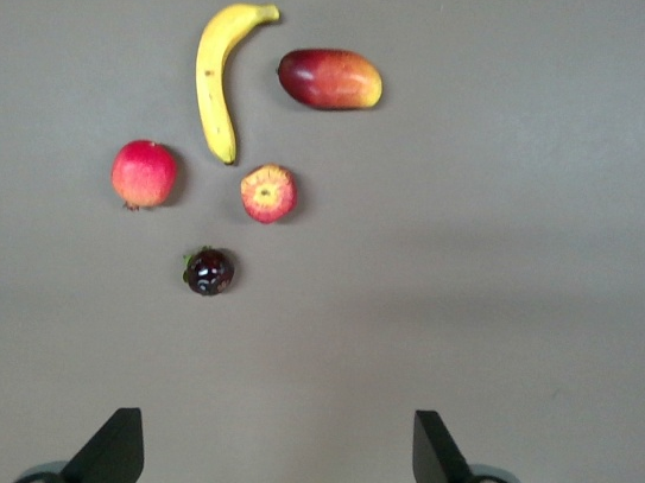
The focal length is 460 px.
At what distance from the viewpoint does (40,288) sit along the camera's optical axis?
61.3 cm

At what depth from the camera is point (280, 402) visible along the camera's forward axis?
0.64m

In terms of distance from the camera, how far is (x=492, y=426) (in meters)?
0.64

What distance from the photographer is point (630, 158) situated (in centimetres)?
59.2

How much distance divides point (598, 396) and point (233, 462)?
1.716 feet

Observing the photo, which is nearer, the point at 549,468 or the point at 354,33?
the point at 354,33

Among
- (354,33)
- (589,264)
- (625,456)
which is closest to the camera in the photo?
(354,33)

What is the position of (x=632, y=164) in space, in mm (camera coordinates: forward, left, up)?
(593, -390, 97)

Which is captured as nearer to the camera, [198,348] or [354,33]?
[354,33]

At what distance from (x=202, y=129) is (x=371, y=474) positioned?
1.752ft

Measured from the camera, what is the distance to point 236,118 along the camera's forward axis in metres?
0.58

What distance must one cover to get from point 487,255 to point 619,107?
0.786 ft

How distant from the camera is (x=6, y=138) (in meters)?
0.58

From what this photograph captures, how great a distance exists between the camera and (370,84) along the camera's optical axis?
0.54 meters

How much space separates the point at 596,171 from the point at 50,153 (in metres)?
0.70

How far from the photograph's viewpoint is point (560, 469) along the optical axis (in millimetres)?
655

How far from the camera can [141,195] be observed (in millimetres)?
541

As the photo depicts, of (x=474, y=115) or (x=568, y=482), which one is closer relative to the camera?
(x=474, y=115)

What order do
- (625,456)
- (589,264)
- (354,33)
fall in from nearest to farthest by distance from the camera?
(354,33)
(589,264)
(625,456)

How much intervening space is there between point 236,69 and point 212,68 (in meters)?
0.04

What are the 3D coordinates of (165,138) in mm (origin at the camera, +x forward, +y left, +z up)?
(587, 201, 132)

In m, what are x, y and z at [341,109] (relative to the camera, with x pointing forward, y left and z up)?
(0.583, -0.023, 0.164)

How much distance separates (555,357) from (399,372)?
0.21 meters
